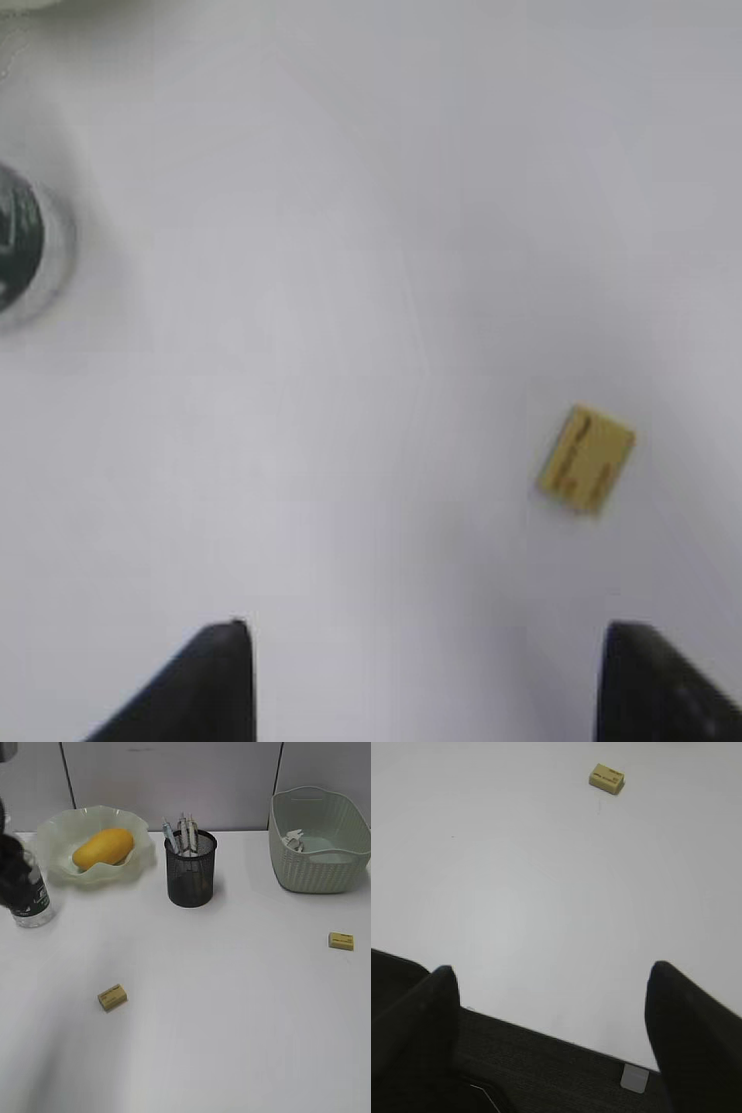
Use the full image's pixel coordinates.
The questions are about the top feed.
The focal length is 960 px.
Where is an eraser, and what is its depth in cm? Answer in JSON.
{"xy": [586, 458], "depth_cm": 30.9}
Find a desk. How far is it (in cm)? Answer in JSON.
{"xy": [361, 293], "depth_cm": 32.5}
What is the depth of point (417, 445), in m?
0.321
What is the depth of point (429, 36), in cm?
32.9
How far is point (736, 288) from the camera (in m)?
0.322
